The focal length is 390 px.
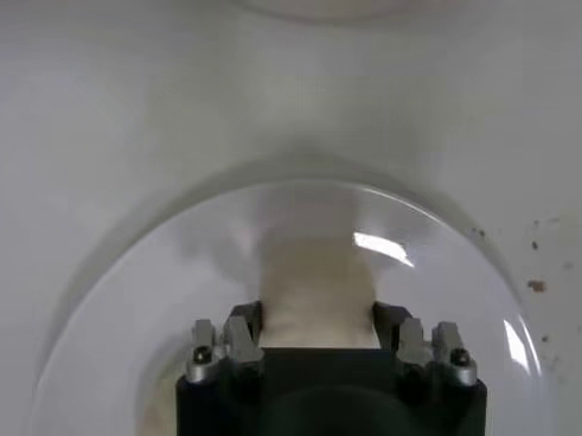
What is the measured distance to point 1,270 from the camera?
236 mm

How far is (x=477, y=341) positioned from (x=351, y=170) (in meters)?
0.14

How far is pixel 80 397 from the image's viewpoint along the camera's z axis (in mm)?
222

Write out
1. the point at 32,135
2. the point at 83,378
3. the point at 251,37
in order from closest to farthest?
the point at 83,378, the point at 32,135, the point at 251,37

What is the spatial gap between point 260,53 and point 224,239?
13.0cm

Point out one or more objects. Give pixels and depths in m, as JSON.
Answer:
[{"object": "bun", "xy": [318, 290], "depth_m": 0.248}, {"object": "plate", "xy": [154, 308], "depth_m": 0.233}]

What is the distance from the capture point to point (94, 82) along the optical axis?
0.25m

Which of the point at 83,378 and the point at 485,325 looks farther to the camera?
the point at 485,325

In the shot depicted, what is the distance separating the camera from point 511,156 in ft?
0.95

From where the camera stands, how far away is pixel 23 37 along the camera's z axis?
0.816 ft

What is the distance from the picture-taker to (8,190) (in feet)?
0.79

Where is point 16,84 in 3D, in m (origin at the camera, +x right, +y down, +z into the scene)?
(-0.170, -0.082, 0.246)

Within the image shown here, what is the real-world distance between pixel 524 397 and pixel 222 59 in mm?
304

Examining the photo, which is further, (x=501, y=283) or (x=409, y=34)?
(x=409, y=34)

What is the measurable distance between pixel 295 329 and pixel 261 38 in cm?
19.6

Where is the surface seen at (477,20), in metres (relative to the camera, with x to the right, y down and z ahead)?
(0.141, -0.150, 0.295)

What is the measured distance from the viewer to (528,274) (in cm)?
28.5

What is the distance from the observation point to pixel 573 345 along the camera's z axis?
0.29m
